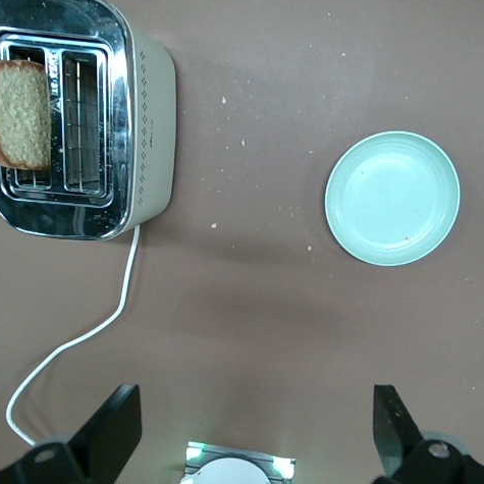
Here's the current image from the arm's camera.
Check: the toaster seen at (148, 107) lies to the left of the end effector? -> yes
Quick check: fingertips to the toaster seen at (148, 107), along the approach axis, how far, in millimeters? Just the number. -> 295
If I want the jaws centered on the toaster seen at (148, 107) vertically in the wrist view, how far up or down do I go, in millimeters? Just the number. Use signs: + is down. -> -190
